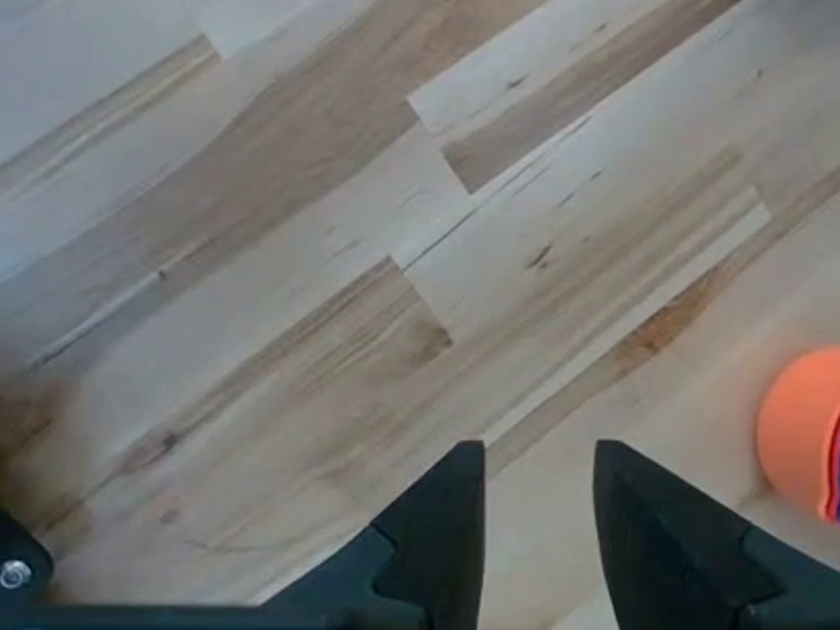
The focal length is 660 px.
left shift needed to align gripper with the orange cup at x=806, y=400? no
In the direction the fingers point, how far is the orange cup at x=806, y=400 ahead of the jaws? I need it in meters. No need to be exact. 0.16 meters
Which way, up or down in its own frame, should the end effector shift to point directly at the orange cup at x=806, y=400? down
